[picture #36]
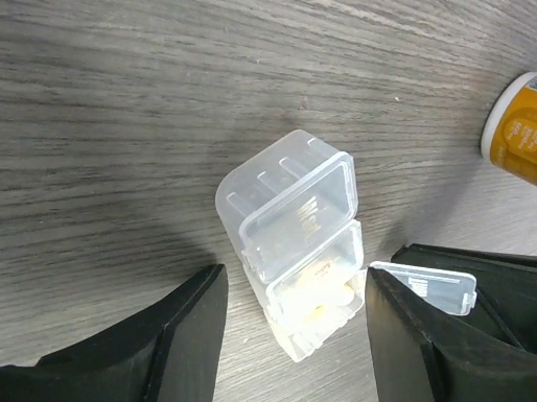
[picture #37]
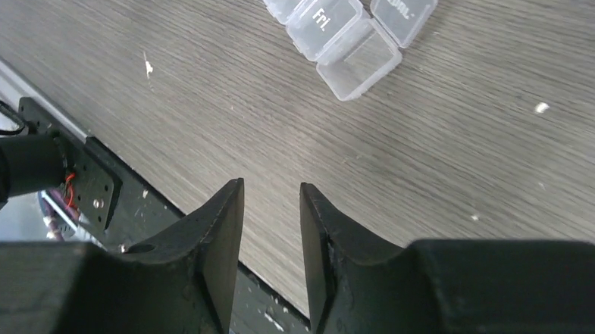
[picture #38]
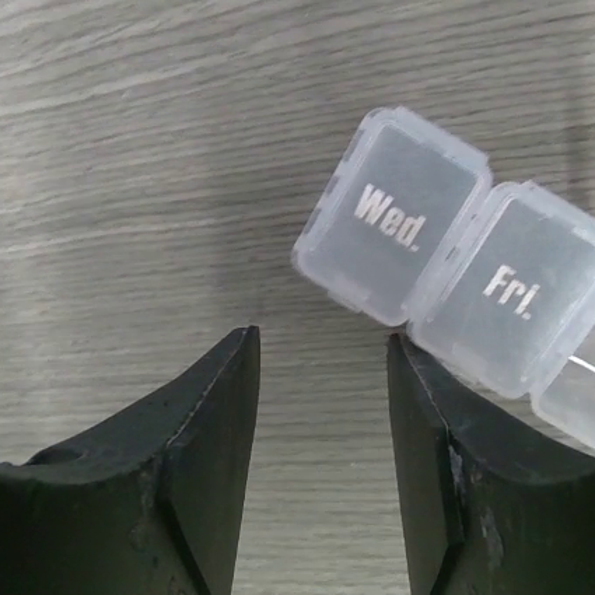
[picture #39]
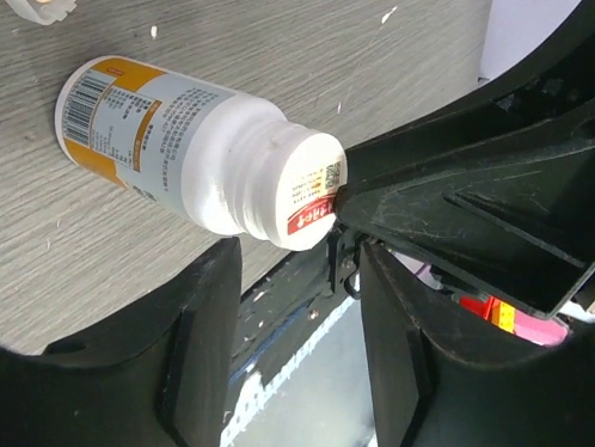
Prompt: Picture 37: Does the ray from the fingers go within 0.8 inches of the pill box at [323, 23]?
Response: No

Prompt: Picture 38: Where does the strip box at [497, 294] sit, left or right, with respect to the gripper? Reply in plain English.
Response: Horizontally, the strip box at [497, 294] is offset from the gripper to the right.

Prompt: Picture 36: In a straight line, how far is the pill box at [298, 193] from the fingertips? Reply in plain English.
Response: The pill box at [298, 193] is located 1.5 inches from the end effector's fingertips.

